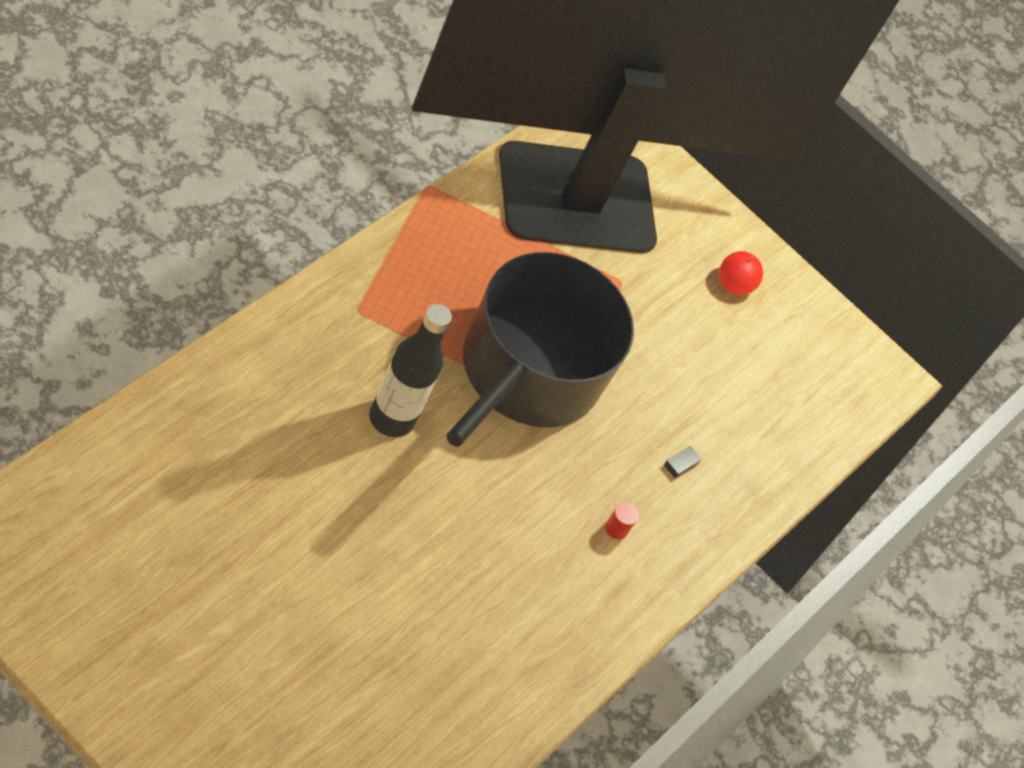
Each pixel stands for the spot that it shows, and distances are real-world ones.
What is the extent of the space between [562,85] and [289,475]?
626 millimetres

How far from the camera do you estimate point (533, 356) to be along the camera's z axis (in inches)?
109.99

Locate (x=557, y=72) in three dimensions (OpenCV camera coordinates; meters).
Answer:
(0.059, -0.402, 2.737)

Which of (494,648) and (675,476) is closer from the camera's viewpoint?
(494,648)

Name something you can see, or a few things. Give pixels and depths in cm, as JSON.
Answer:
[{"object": "monitor", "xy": [638, 93], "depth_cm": 274.4}, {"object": "cylinder", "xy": [621, 521], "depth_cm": 264.9}]

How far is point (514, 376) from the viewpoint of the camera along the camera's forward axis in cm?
262.4

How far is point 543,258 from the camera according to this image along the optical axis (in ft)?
9.044

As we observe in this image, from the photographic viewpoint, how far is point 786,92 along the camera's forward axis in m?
2.807

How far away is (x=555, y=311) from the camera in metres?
2.844

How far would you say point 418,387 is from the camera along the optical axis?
2574 millimetres

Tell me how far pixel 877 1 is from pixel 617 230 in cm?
49.7

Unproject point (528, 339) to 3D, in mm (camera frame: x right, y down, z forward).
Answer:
(22, -59, 2807)

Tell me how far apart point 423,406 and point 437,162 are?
4.782 feet

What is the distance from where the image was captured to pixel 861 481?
3.437 m

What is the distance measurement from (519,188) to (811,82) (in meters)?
0.429

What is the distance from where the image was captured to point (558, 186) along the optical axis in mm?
2960

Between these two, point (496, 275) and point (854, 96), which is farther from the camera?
point (854, 96)

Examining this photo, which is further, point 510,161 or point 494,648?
point 510,161
